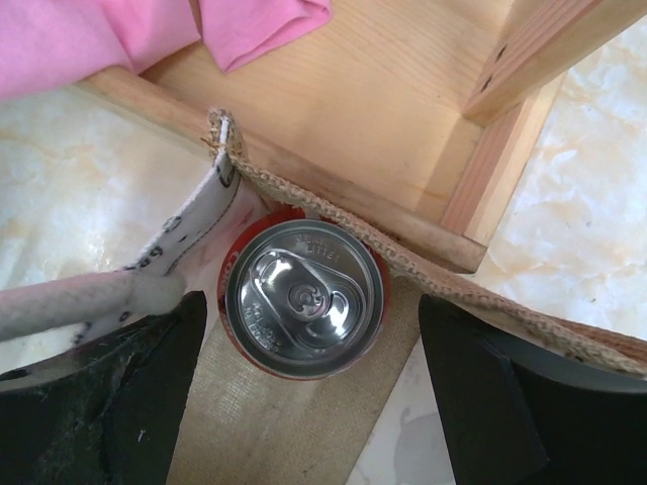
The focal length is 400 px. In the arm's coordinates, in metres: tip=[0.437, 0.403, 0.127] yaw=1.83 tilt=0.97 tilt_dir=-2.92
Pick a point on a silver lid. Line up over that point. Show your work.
Silver lid: pixel (304, 298)
Going straight down, the gripper lands at: (313, 299)
Gap right in the picture ≈ -0.003 m
Gap up in the picture ≈ 0.001 m
Picture right, in the arm's axes = (cos(yaw), sin(yaw)) = (cos(1.83), sin(1.83)) = (-0.256, 0.967)
Picture up, in the arm's axes = (-sin(yaw), cos(yaw)) = (-0.967, -0.256)
Move = gap right × picture right + gap up × picture up = -0.003 × (-0.256, 0.967) + 0.001 × (-0.967, -0.256) = (0.000, -0.003) m
Goal = tip + move = (0.437, 0.403) + (0.000, -0.003) = (0.437, 0.400) m
Distance to move = √(0.000² + (-0.003)²) = 0.003 m
Lined up before moving (within 0.02 m)? 0.003 < 0.02, so yes
